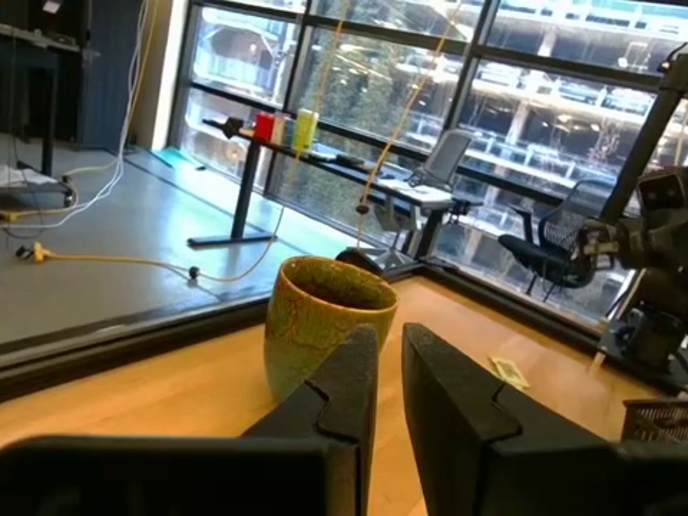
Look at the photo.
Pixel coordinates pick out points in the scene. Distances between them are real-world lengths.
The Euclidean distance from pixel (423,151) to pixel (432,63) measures 0.65 metres.
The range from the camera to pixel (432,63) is 3.56 metres.
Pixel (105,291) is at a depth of 2.28 metres.
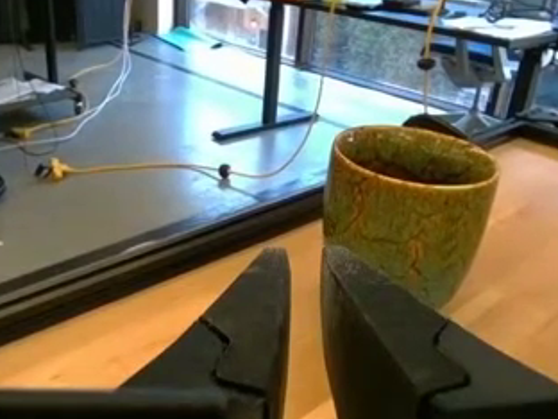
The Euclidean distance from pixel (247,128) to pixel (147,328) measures 3.13 metres.
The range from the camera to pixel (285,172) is 2.93 metres.
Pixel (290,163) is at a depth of 3.08 metres.
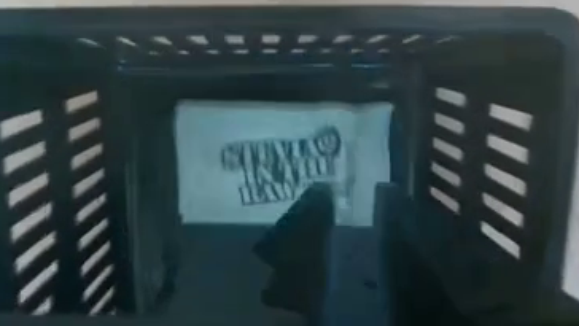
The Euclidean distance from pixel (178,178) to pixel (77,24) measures 0.07 metres.
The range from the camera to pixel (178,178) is 0.15 metres.
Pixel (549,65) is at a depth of 0.09 metres.
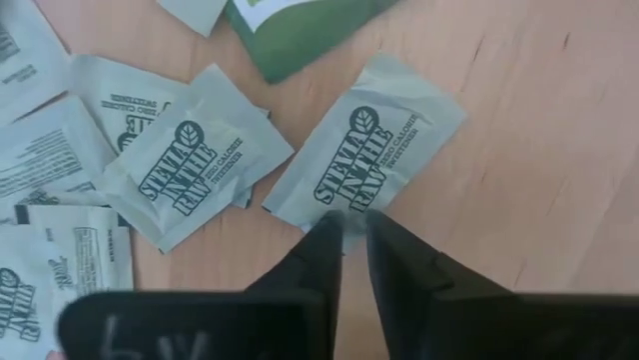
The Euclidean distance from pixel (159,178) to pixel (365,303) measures 0.08 metres.
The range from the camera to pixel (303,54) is 0.10 metres.
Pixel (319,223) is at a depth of 0.10 metres.
